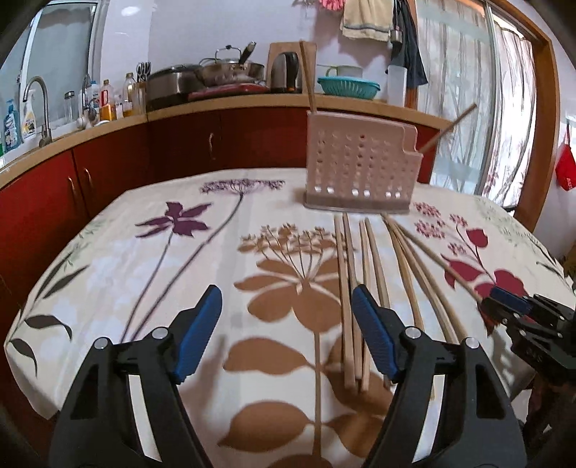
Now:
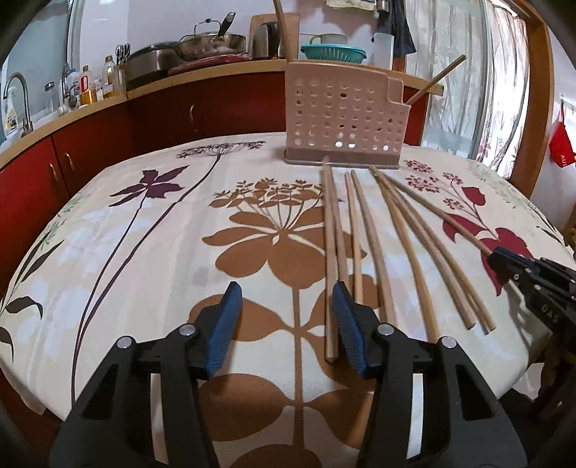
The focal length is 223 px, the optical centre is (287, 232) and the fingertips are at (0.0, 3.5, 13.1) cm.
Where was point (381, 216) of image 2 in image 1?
[390, 266]
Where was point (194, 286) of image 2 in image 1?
[231, 328]
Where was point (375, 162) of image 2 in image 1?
[387, 208]
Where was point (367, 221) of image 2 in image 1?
[378, 272]
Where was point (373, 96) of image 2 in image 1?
[389, 147]
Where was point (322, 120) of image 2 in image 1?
[340, 169]
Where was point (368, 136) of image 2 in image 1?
[382, 184]
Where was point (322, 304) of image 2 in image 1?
[340, 345]
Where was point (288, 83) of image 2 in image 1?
[311, 132]
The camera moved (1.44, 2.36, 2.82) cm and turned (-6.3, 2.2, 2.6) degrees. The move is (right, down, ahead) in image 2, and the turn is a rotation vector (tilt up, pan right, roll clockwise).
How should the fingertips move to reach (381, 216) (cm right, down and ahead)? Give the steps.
In image 1: (390, 266)
Lens distortion: too large to triangulate
Depth by eye ≈ 20.9 cm
Right of the camera ≈ 9.5 cm
Down from the camera ≈ -1.6 cm
From the fingertips = (right, down, depth) − fingertips = (9.5, -1.6, 20.9) − (0.0, 3.5, 13.1) = (9.5, -5.1, 7.8) cm
Would closing now pinch that exact spot? no
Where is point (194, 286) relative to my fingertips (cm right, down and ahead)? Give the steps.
In image 1: (231, 328)
Lens distortion: too large to triangulate
Depth by eye ≈ 14.2 cm
Right of the camera ≈ -6.5 cm
Down from the camera ≈ 3.7 cm
From the fingertips = (right, down, depth) − fingertips = (-6.5, 3.7, 14.2) − (0.0, 3.5, 13.1) = (-6.5, 0.2, 1.1) cm
Would closing now pinch that exact spot? no
